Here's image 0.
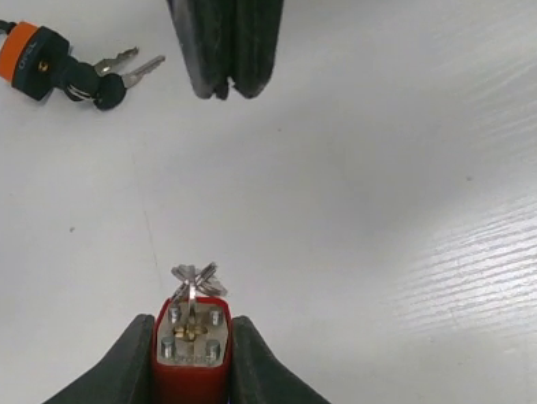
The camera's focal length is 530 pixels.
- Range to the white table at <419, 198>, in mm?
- Along the camera's viewing axis, the white table at <419, 198> is 269mm out.
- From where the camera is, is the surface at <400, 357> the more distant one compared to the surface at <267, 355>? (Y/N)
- Y
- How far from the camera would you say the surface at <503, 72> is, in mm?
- The camera is separated from the surface at <503, 72> by 271mm.
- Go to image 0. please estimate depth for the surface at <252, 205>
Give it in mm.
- The surface at <252, 205> appears at a camera distance of 296mm.
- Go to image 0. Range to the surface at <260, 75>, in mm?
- The camera is separated from the surface at <260, 75> by 86mm.
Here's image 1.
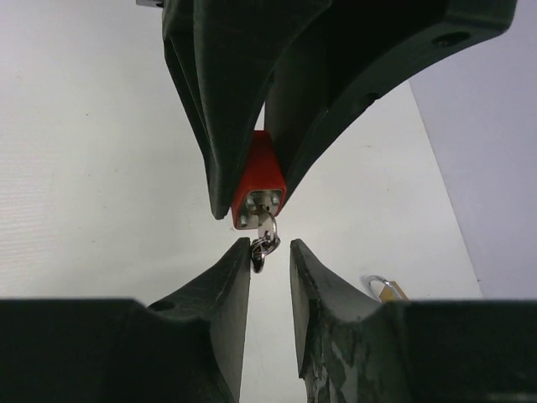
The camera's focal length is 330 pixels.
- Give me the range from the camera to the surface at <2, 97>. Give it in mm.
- The camera sees the surface at <2, 97> at a depth of 265mm.
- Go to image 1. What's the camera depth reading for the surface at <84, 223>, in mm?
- The surface at <84, 223> has a depth from the camera of 272mm.
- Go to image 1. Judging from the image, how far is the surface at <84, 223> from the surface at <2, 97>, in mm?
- The surface at <84, 223> and the surface at <2, 97> are 121mm apart.
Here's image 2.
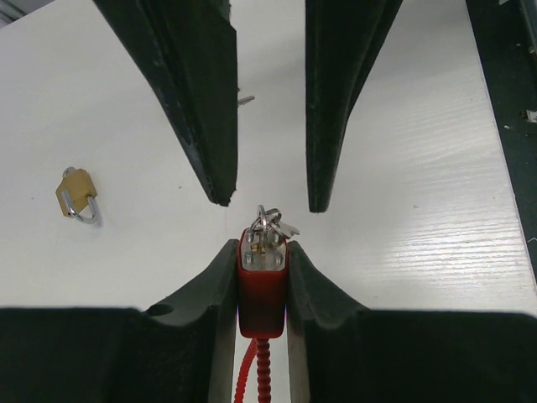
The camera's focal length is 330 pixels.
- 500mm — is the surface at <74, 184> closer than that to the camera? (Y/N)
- Y
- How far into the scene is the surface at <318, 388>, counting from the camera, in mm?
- The camera's distance to the surface at <318, 388> comes out to 61mm.
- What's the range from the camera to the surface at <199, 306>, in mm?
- The surface at <199, 306> lies at roughly 76mm from the camera.
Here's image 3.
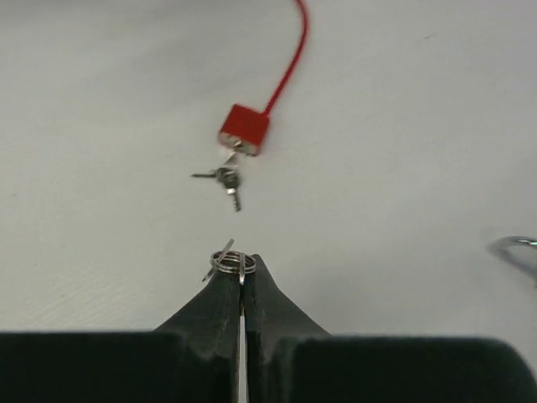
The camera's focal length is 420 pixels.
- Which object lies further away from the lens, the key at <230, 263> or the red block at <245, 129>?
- Of the key at <230, 263> and the red block at <245, 129>, the one farther from the camera is the red block.
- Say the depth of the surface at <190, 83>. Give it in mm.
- The camera's distance to the surface at <190, 83> comes out to 357mm.
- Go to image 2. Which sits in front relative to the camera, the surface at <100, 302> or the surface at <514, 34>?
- Of the surface at <100, 302> and the surface at <514, 34>, the camera is closer to the surface at <514, 34>.
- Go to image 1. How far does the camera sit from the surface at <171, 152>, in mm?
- The depth of the surface at <171, 152> is 333mm.
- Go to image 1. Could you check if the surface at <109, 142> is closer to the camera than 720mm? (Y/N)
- Y
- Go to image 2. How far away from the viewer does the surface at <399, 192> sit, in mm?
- The photo places the surface at <399, 192> at a depth of 265mm.
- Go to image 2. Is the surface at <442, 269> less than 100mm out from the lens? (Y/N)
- N
